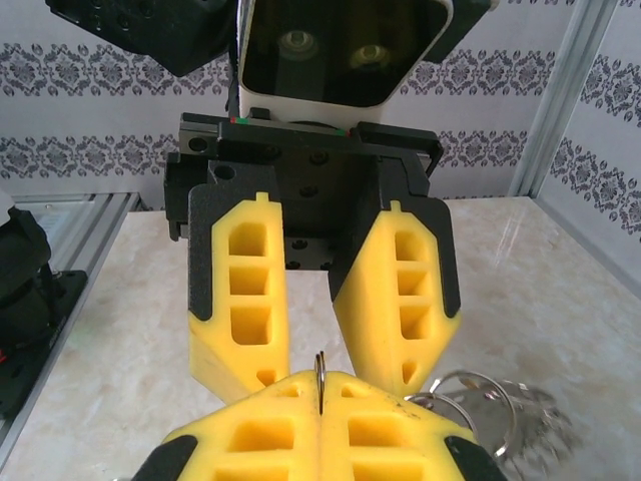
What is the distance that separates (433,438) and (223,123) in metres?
0.10

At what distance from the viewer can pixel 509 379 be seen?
407 millimetres

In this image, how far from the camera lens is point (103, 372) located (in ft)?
1.30

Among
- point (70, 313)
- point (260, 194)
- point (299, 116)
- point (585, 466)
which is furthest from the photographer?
point (70, 313)

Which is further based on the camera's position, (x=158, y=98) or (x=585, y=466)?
(x=158, y=98)

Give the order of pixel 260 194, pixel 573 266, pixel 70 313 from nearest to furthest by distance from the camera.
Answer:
pixel 260 194 < pixel 70 313 < pixel 573 266

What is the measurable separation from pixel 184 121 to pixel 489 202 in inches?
26.37

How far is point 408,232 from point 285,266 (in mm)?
66

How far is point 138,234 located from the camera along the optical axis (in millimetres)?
588

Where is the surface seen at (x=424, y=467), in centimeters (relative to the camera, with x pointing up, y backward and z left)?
(-3.3, -5.8, -1.5)

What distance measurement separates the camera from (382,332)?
11.7 centimetres

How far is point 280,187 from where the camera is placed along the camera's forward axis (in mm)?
139

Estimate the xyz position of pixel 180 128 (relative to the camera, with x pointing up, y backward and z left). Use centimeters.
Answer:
(3.8, -12.7, 4.5)

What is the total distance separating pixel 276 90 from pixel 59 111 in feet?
2.04

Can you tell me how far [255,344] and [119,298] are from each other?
433mm

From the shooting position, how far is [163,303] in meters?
0.48

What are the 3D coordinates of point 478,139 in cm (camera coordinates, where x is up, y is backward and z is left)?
(19.1, -71.2, -28.6)

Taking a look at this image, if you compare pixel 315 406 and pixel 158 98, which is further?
pixel 158 98

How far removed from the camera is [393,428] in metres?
0.07

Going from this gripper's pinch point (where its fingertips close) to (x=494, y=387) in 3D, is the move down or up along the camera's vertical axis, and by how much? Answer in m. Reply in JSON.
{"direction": "down", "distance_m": 0.107}

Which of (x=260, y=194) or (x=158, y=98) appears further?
(x=158, y=98)

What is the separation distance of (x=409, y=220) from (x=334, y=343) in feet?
1.09

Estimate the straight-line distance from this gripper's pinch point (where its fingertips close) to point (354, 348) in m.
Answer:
0.05

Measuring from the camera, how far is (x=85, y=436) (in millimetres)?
344

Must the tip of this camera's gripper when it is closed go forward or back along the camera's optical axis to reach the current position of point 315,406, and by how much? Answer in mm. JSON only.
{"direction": "back", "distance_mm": 20}

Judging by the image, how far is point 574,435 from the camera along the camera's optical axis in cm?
36.0

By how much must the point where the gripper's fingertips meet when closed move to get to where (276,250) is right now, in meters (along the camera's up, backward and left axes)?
(0.034, -0.017, 0.013)
